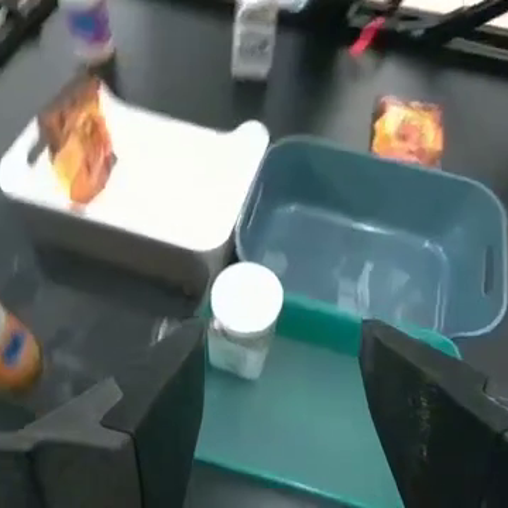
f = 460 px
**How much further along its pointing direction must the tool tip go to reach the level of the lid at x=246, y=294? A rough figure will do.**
Approx. 17 cm.

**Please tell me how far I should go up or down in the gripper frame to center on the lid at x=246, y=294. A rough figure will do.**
Down by 7 cm.

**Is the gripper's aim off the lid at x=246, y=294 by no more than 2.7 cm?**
No

